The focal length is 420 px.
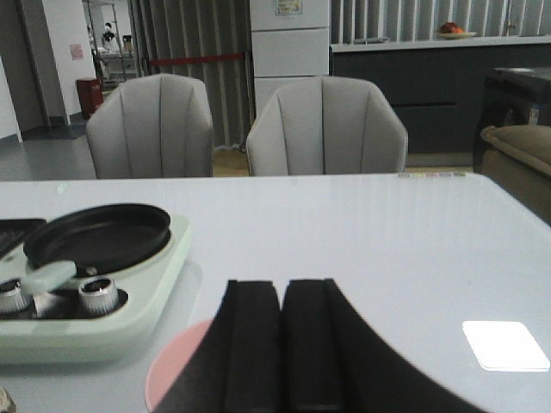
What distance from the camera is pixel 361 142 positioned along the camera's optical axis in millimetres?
1299

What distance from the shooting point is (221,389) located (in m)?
0.073

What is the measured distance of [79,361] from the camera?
0.390 meters

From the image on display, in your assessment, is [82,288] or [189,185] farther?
[189,185]

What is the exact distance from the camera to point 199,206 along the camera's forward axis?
0.796m

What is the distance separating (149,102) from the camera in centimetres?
162.1

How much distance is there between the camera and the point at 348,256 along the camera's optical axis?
0.594m

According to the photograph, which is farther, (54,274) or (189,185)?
(189,185)

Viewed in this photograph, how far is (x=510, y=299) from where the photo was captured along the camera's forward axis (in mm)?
485

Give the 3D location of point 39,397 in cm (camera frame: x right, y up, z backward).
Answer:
(-21.1, -18.1, -38.5)

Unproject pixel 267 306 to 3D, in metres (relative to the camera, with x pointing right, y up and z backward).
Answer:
(-0.001, -0.026, -0.102)

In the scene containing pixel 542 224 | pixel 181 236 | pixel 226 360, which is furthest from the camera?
pixel 542 224

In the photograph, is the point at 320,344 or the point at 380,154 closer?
the point at 320,344

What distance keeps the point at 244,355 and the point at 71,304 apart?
1.252 ft

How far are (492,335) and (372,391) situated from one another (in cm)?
43.1

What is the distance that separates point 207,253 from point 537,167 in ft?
3.760

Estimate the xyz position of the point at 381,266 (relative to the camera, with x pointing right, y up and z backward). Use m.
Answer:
(0.145, -0.093, -0.568)

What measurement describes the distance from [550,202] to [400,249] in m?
0.884

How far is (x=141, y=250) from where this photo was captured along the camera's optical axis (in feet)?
1.577

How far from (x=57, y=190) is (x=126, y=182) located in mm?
138

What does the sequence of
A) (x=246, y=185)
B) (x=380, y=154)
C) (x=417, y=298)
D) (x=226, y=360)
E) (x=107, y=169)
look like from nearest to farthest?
(x=226, y=360)
(x=417, y=298)
(x=246, y=185)
(x=380, y=154)
(x=107, y=169)

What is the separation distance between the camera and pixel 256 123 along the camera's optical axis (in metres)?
1.290

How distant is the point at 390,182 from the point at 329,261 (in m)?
0.348
